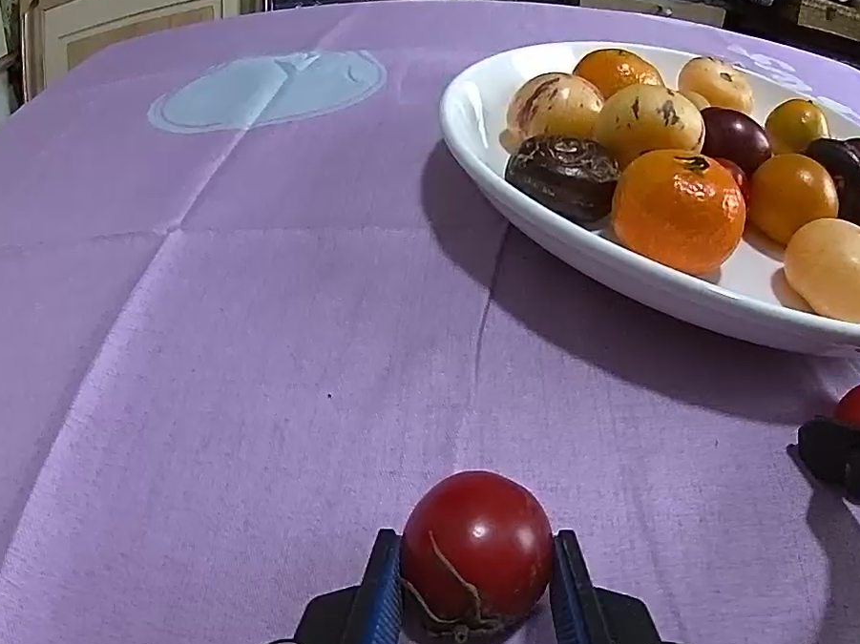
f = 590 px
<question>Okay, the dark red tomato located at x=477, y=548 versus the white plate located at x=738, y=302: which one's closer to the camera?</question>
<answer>The dark red tomato.</answer>
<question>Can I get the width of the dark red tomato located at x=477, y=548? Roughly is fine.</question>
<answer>~3 centimeters.</answer>
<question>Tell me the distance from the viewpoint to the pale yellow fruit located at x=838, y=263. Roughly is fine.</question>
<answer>~17 centimeters.</answer>
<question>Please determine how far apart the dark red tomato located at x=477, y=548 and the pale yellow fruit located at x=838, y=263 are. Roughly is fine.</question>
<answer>~15 centimeters.</answer>
